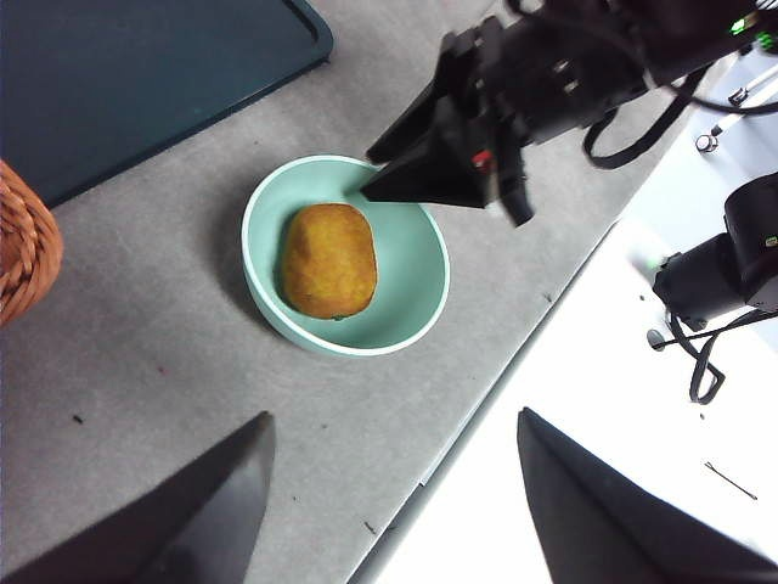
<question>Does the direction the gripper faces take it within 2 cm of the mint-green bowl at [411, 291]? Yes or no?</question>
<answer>No.</answer>
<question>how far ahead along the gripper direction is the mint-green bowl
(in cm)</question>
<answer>Approx. 21.3 cm.</answer>
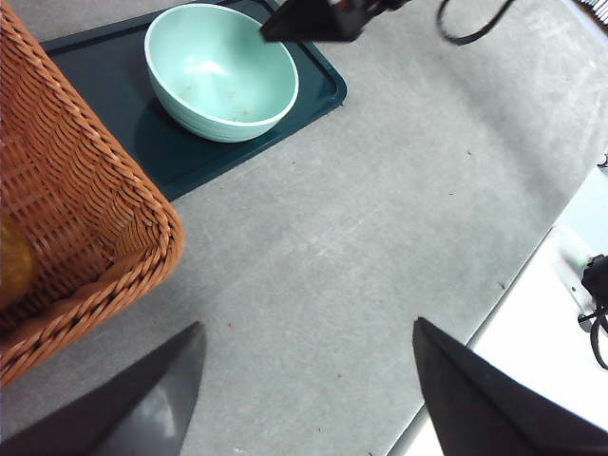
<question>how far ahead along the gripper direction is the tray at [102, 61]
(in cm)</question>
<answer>Approx. 28.1 cm.</answer>
